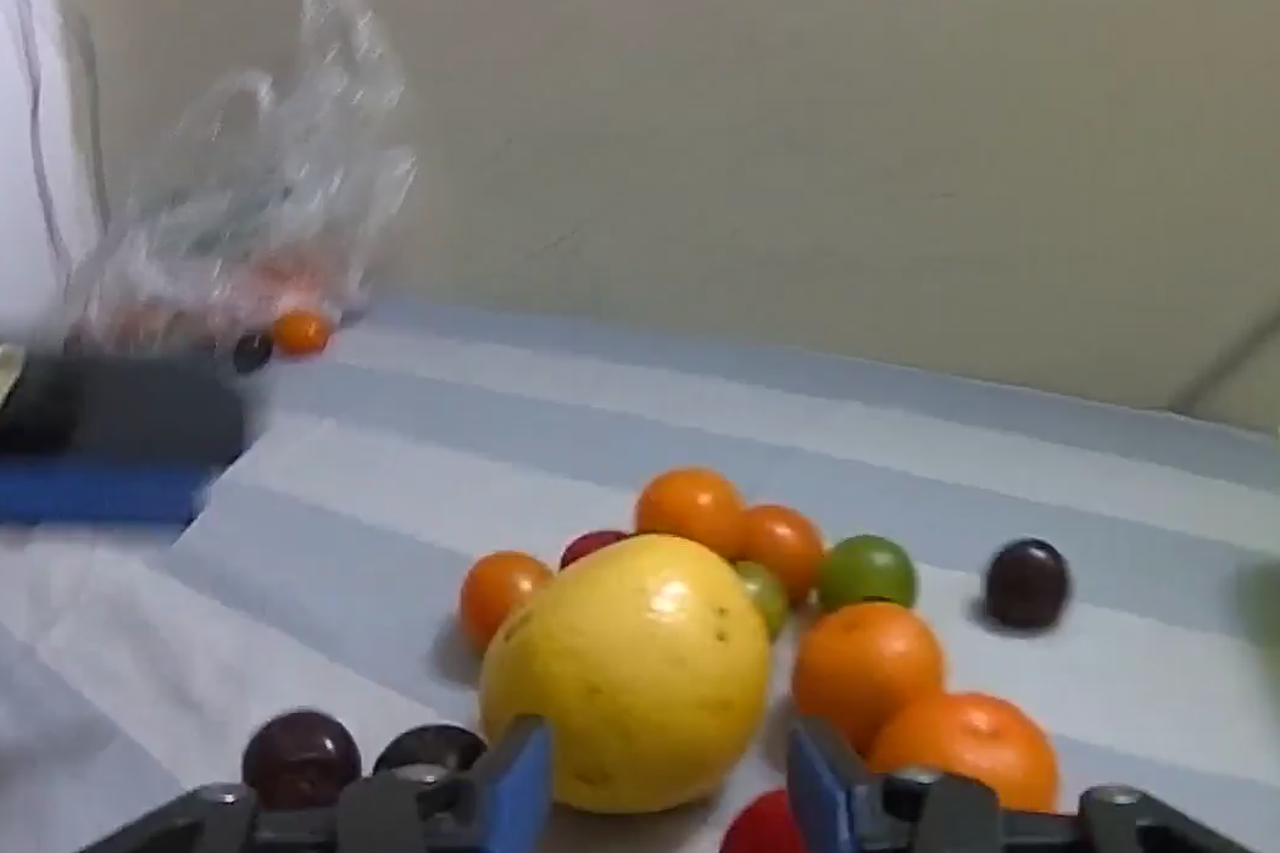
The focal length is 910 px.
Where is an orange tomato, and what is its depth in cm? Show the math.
Location: (779, 537)
Endpoints: (744, 514), (816, 578)
Apparent size = √((816 - 744)² + (578 - 514)²) = 96 px
Real size ≈ 2.9 cm
Depth = focal length × real size / apparent size = 910 × 2.9 / 96 = 27.5 cm
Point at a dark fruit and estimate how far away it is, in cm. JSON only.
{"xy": [1029, 581], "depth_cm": 25.3}
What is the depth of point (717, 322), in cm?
50.7
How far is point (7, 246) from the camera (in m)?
0.660
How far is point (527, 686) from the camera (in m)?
0.181
